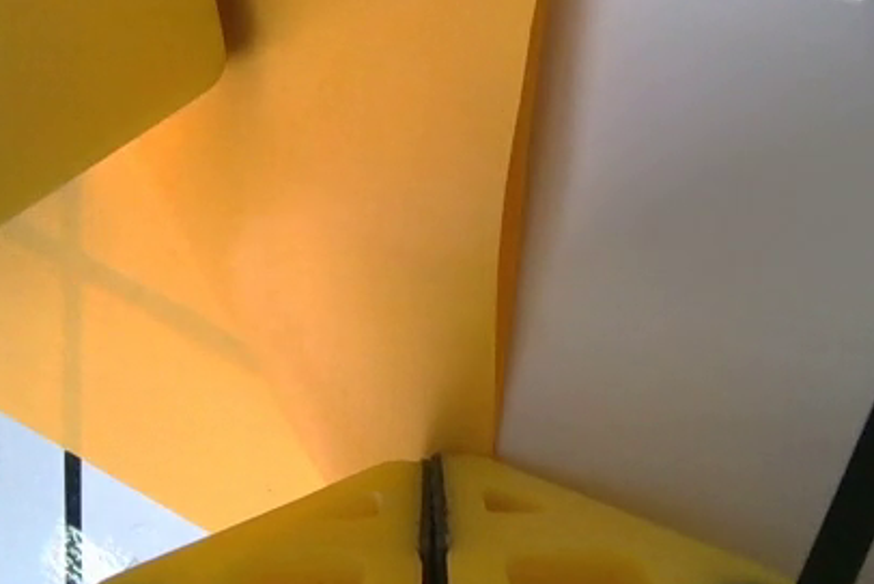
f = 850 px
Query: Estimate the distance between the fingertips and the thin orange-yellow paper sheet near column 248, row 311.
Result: 1.2 inches.
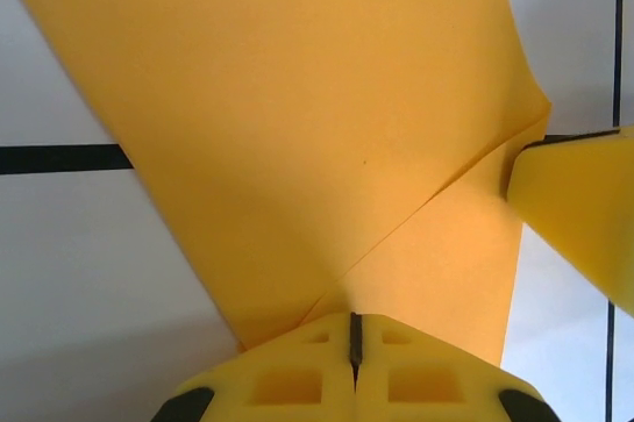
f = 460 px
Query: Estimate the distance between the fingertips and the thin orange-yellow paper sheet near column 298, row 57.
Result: 2.2 inches.
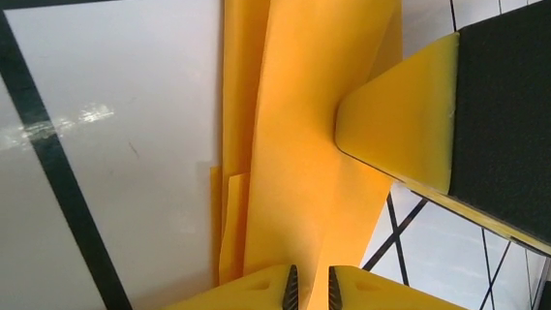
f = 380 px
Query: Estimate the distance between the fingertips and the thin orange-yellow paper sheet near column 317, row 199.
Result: 0.9 inches.
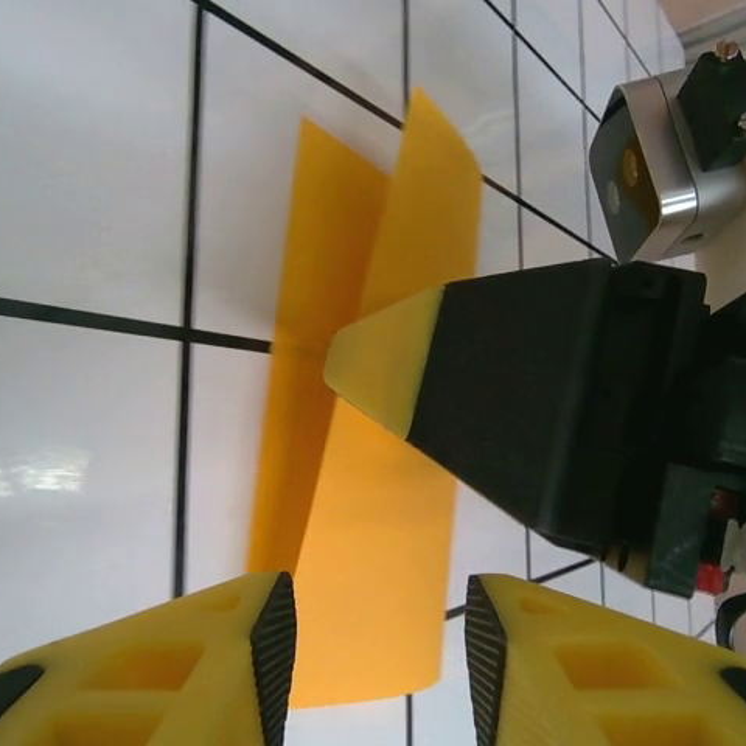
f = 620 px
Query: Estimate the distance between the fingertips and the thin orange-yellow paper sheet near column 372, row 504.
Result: 4.9 inches.
